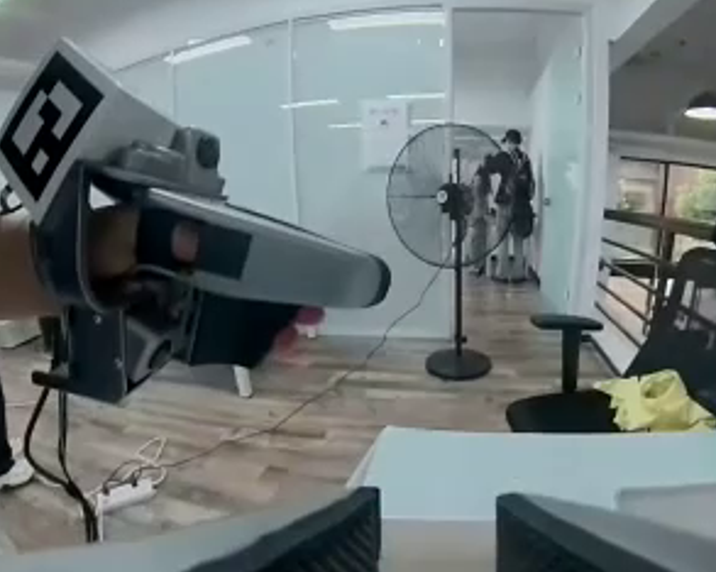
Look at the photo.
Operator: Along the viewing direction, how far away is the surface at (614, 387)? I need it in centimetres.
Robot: Around 95.2 centimetres.
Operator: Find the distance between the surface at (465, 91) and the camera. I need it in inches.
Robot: About 133.5 inches.
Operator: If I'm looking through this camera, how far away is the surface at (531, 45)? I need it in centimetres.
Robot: Estimated at 253.6 centimetres.
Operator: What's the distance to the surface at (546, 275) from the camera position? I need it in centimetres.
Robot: Maybe 318.0 centimetres.
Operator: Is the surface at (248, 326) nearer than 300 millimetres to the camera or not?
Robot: Yes
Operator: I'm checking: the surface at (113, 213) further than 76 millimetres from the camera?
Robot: Yes
